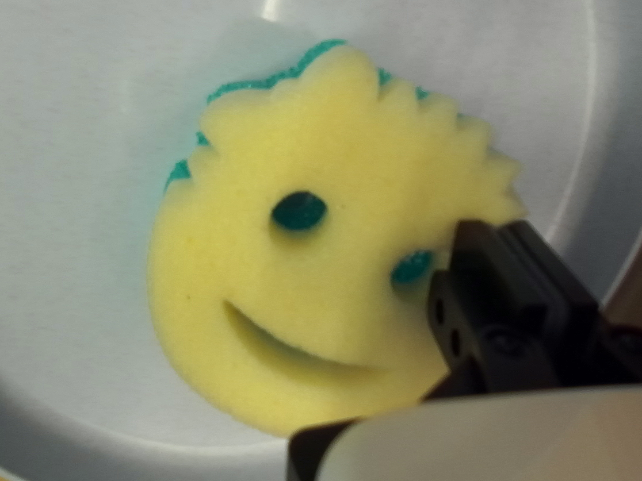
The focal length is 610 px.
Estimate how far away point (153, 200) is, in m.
0.181
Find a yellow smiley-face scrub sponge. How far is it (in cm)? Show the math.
Location: (336, 173)
Edge pixels: (236, 418), (403, 81)
Size in pixels = sqrt((403 - 236)**2 + (418 - 81)**2) = 376 px
Physical size ~ 9.7 cm
Depth = focal length * physical size / size in pixels = 610 * 9.7 / 376 = 15.7 cm
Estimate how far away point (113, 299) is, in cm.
19.3
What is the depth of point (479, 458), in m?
0.071
